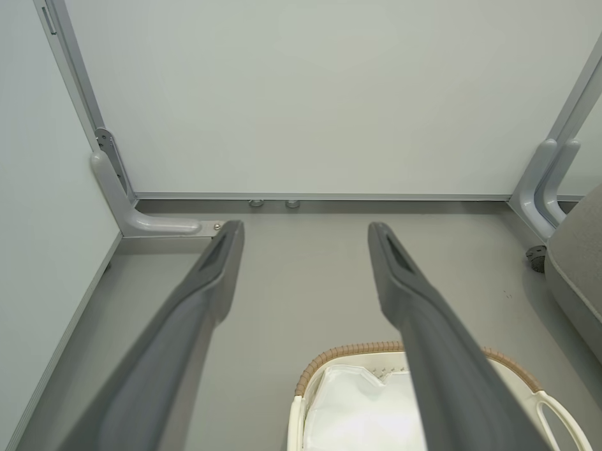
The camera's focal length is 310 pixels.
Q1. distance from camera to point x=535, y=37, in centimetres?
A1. About 53.7 cm

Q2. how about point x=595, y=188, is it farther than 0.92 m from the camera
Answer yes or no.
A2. No

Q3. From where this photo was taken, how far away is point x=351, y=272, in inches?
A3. About 26.3 in

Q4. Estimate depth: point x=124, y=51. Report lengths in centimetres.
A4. About 50.5 cm

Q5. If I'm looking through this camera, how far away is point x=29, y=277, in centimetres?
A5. About 37.7 cm

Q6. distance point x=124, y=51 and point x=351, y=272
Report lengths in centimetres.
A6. About 59.5 cm

